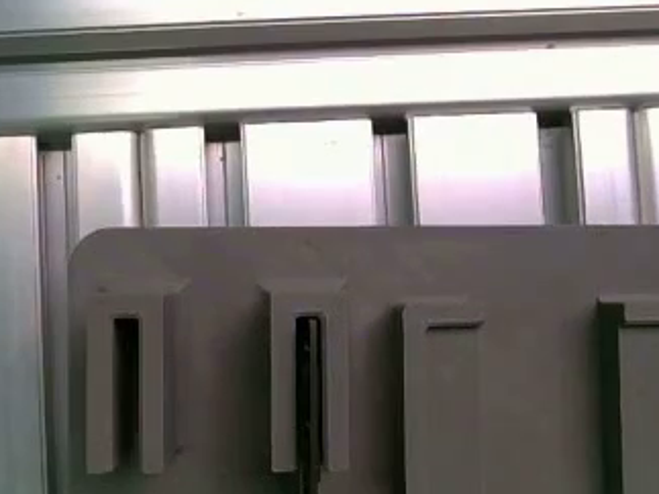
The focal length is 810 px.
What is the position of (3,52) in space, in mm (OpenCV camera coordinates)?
(-77, -46, 184)

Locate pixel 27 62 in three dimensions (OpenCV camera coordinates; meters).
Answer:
(-0.071, -0.044, 0.185)

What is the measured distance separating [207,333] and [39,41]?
0.079 meters

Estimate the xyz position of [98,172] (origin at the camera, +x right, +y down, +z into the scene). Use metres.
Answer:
(-0.054, -0.017, 0.185)

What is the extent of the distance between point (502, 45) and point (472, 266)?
0.055m

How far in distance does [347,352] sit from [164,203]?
0.056 meters

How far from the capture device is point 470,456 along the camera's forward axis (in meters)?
0.177

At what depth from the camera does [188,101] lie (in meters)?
0.188

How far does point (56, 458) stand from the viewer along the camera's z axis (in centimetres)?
17.9

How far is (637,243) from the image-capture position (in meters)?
0.191

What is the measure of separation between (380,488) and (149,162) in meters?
0.091

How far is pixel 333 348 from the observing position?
0.550 feet

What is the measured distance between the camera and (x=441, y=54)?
0.196m

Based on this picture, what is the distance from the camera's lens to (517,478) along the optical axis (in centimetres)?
18.5

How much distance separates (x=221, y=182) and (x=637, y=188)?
99 millimetres

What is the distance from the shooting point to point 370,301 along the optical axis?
0.183m

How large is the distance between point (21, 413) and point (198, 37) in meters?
0.097

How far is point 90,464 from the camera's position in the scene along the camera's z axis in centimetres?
15.3
